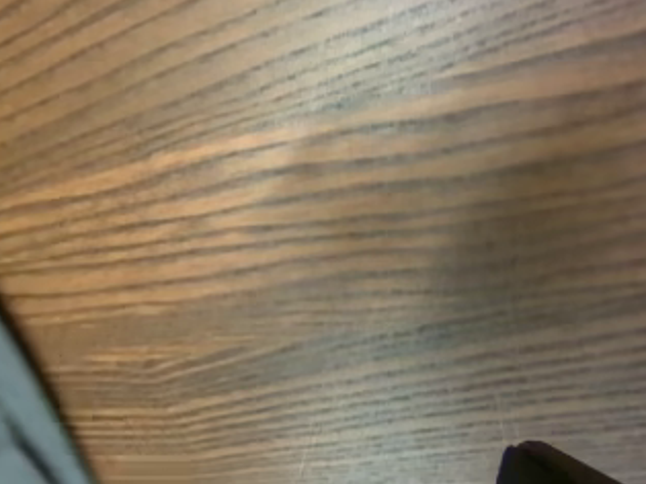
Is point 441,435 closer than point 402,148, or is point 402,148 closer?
point 402,148

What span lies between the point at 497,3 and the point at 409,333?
102 millimetres

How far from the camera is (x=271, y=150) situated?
217mm

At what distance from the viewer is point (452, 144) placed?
0.207 m

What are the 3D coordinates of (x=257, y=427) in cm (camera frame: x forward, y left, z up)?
(24.4, 2.4, -6.8)

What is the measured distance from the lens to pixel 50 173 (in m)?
0.233

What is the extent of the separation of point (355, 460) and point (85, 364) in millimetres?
108

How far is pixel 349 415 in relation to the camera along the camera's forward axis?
23.6 cm

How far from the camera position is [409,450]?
23.5 centimetres

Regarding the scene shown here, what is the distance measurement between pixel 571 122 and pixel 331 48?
2.76 inches

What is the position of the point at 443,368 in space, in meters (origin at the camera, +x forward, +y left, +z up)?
(0.226, -0.037, -0.040)

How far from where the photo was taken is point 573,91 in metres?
0.199

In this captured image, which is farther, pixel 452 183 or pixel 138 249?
pixel 138 249

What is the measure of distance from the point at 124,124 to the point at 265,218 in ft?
0.195

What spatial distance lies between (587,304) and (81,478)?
7.89 inches

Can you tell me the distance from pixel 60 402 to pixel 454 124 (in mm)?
184

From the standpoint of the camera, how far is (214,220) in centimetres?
22.6

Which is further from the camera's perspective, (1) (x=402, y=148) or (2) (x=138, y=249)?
(2) (x=138, y=249)

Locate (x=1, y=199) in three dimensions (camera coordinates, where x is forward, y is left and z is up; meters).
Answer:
(0.240, 0.124, 0.016)

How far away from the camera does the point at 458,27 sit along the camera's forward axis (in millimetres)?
199

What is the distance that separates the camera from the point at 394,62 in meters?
0.204
